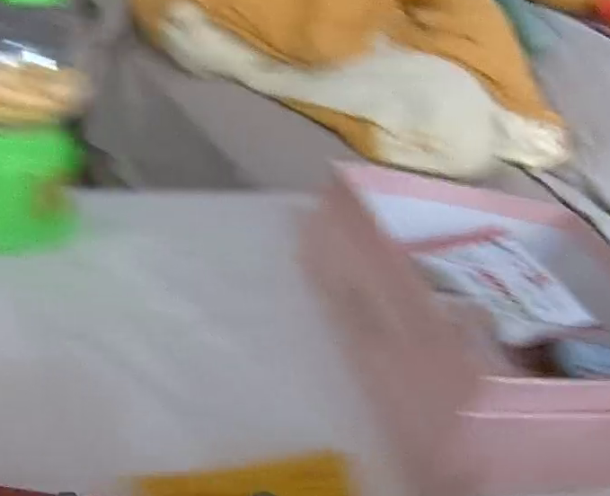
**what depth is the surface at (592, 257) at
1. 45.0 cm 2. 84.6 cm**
1

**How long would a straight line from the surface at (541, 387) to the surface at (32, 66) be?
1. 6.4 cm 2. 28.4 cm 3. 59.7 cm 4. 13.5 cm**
2

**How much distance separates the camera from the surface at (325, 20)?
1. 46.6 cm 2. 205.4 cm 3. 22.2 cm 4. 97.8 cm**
4

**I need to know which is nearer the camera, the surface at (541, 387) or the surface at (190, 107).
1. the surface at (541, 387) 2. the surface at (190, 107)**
1

